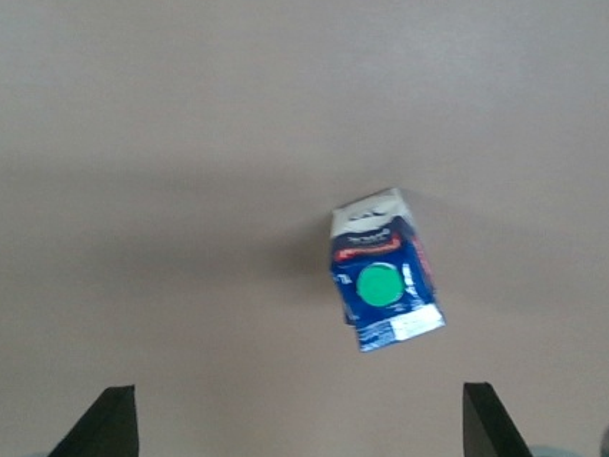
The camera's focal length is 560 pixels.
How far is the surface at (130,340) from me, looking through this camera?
68 cm
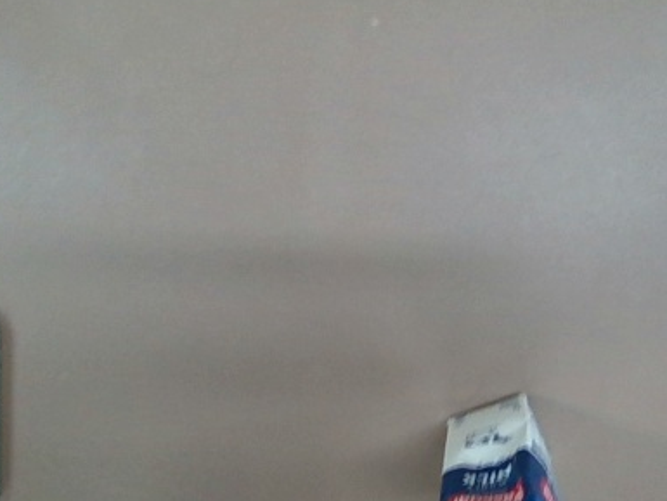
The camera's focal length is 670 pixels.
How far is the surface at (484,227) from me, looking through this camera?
58 cm
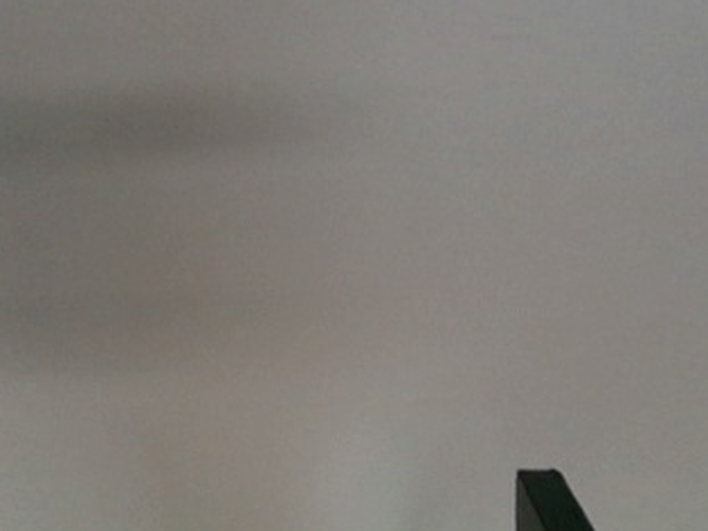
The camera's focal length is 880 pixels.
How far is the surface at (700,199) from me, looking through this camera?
57 cm
